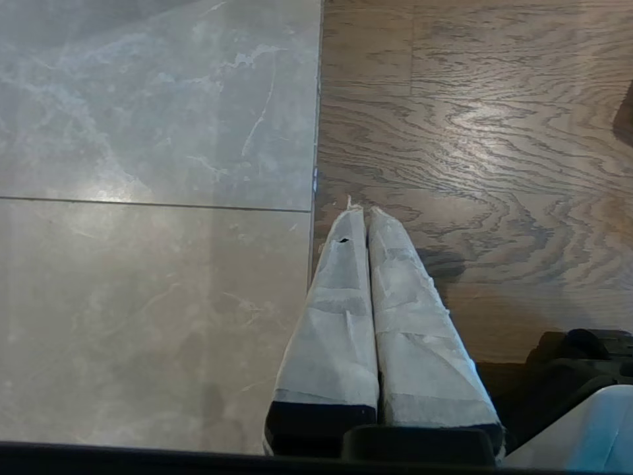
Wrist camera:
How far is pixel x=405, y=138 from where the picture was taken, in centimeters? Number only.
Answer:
59.6
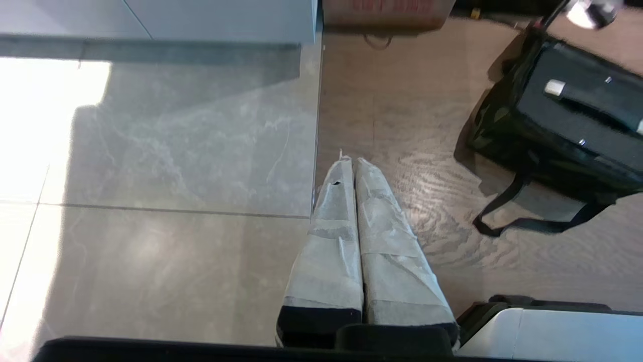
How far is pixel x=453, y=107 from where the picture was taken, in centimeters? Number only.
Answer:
75.7
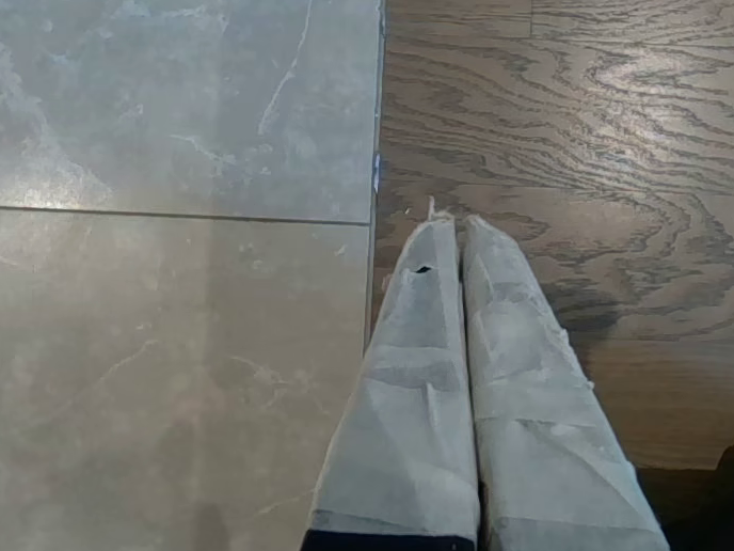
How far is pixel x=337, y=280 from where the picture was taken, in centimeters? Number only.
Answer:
60.3
